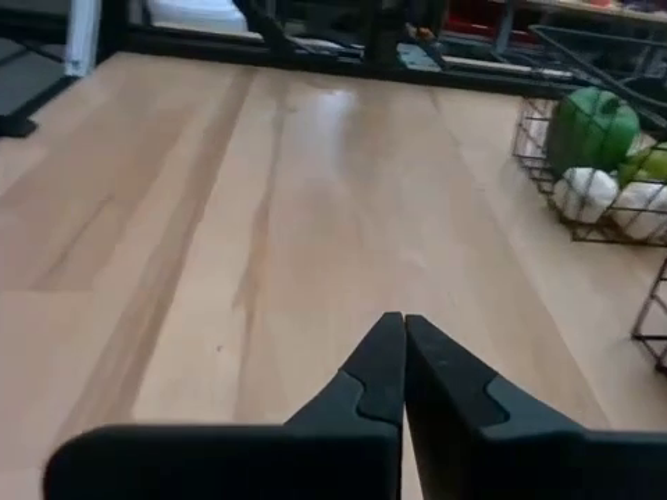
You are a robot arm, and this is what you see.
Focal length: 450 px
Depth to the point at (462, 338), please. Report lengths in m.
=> 0.261 m.
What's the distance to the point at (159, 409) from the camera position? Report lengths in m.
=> 0.211 m.
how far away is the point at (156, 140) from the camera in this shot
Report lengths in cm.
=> 42.2 cm.
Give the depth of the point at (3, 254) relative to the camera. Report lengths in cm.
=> 28.4 cm.
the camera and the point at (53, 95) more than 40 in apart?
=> Nope.
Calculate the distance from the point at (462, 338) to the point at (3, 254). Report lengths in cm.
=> 28.1 cm.
